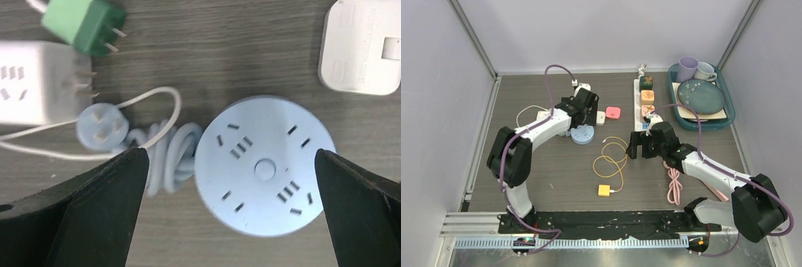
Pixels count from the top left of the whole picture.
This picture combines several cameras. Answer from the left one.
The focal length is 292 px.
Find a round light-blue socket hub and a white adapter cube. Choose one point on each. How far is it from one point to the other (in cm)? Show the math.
Round light-blue socket hub: pixel (264, 165), depth ≈ 20.1 cm
White adapter cube: pixel (37, 81), depth ≈ 18.6 cm
Offset across the image ≈ 15.9 cm
Depth offset = 20.1 − 18.6 = 1.5 cm
Distance = √(offset across the image² + depth offset²) = √(15.9² + 1.5²) = 16.0 cm
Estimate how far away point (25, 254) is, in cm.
6.3
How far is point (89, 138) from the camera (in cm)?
21.5
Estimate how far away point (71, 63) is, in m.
0.213
